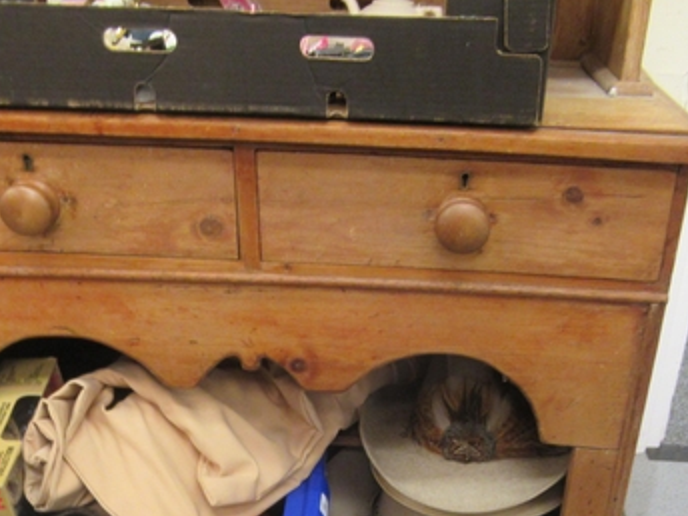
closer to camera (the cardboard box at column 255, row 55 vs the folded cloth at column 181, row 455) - The cardboard box.
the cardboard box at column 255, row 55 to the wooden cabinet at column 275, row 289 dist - 0.7 feet.
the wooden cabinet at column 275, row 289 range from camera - 4.2 feet.
